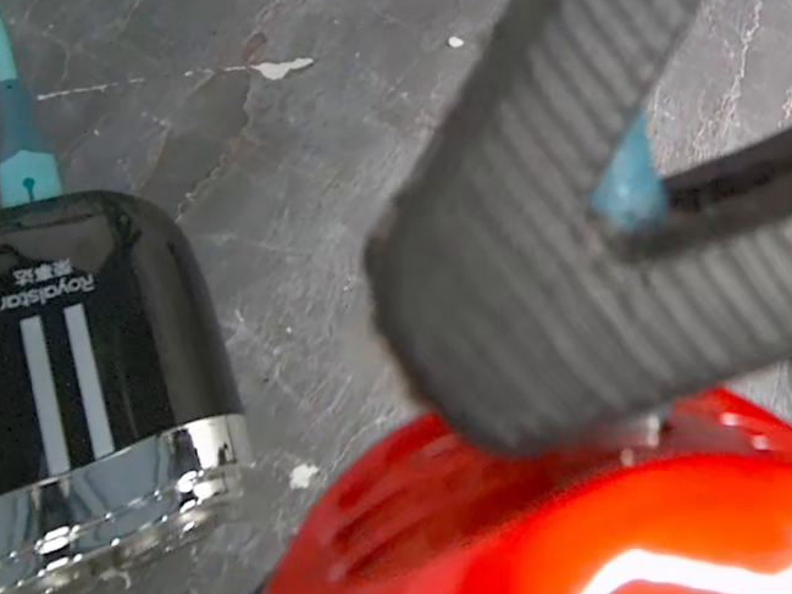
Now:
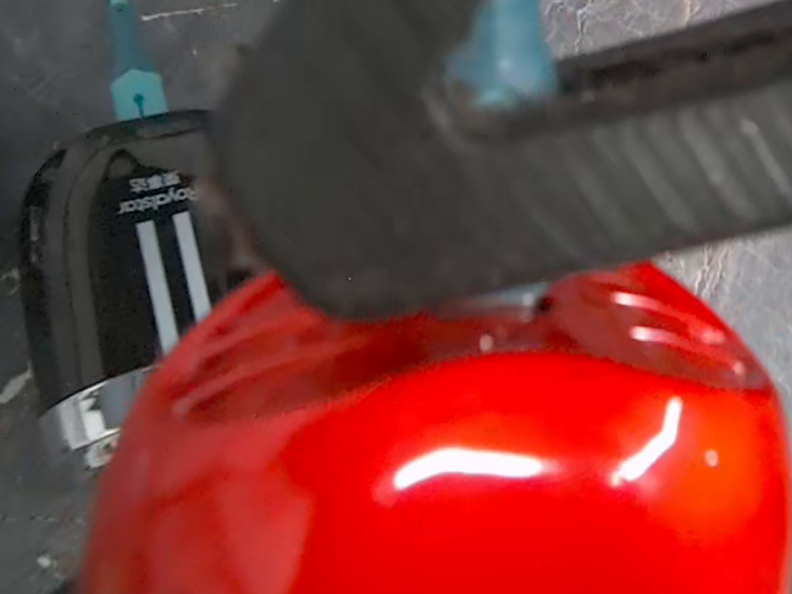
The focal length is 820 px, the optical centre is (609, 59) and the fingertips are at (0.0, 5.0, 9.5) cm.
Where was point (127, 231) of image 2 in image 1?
[9, 331]
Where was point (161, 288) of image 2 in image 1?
[48, 395]
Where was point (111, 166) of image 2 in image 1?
out of view
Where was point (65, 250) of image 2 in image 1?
out of view
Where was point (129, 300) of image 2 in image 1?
[11, 412]
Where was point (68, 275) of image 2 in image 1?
out of view
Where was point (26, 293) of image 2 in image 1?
out of view
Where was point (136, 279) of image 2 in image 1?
[19, 387]
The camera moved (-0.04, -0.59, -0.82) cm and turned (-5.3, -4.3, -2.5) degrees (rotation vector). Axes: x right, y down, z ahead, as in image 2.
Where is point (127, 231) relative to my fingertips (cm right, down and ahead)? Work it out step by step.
In image 1: (9, 331)
Lens distortion: small, but non-square pixels can throw off triangulation
Depth ≈ 17.2 cm
Right of the camera ≈ -10.1 cm
Down from the camera ≈ 3.4 cm
Offset = (right, down, depth) − fingertips = (-10.1, 3.4, 17.2) − (0.0, 5.0, 9.5) = (-10.1, -1.6, 7.7) cm
Between the fingers? no
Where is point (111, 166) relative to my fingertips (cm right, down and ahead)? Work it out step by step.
In image 1: out of view, so can't triangulate
Depth ≈ 17.8 cm
Right of the camera = (x − centre x) × depth ÷ focal length = (111 − 609) × 17.8 ÷ 820 = -10.8 cm
Down from the camera = (y − centre y) × depth ÷ focal length = (166 − 59) × 17.8 ÷ 820 = 2.3 cm
Offset = (right, down, depth) − fingertips = (-10.8, 2.3, 17.8) − (0.0, 5.0, 9.5) = (-10.8, -2.7, 8.3) cm
Between the fingers? no
